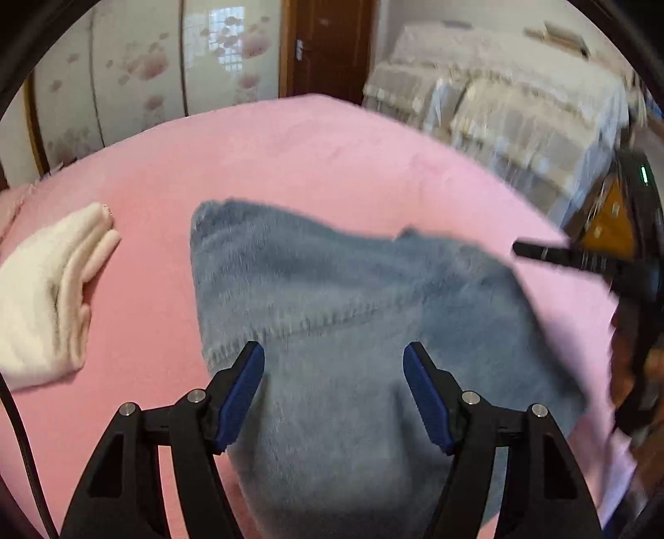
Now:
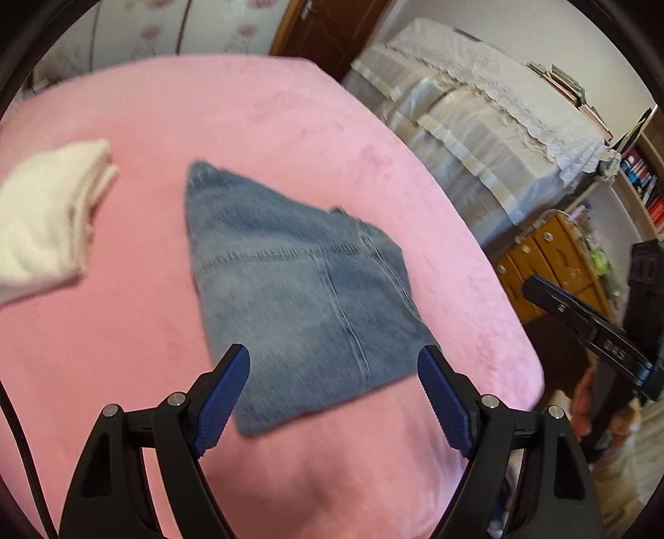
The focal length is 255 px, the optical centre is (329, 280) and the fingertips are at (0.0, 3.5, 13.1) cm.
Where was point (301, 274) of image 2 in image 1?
[388, 339]
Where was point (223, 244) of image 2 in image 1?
[241, 310]
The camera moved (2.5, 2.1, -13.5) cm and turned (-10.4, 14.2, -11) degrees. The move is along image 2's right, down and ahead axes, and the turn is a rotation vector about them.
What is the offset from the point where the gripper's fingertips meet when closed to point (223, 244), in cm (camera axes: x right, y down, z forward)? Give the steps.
Match in image 1: (241, 310)
Lens distortion: too large to triangulate
Depth ~ 29.9 cm
Right of the camera ~ -13.4 cm
Down from the camera ~ -4.6 cm
Offset = (right, down, depth) - fingertips = (-13.4, -4.6, 29.9) - (0.0, 3.5, 13.1) = (-13.4, -8.1, 16.8) cm
Between the fingers? no
